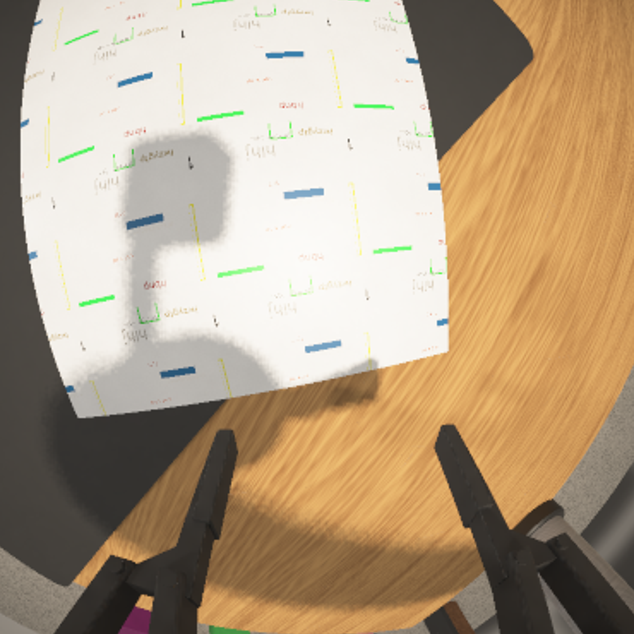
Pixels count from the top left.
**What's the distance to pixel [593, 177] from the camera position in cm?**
16.9 cm

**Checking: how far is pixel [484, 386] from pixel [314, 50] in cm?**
21.6 cm

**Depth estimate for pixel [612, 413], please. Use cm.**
155.2 cm

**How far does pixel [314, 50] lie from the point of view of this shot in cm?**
11.6 cm

